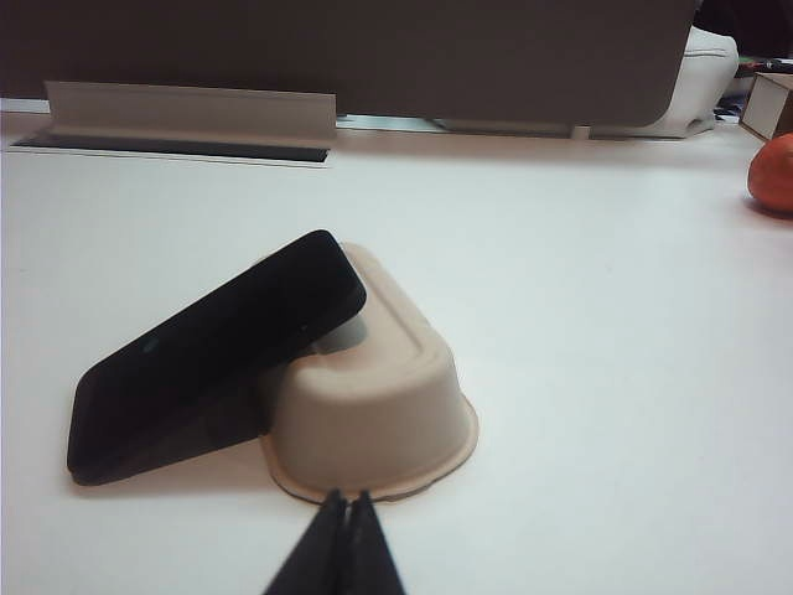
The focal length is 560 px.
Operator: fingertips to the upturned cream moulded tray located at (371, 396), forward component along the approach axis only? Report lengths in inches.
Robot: 5.2 in
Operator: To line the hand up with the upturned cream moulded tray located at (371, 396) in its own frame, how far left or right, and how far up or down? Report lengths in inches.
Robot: left: 0.3 in and down: 3.6 in
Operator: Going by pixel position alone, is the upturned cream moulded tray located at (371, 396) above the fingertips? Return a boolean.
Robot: true
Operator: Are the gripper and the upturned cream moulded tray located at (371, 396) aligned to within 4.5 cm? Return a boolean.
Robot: false
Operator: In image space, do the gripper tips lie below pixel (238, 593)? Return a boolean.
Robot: false
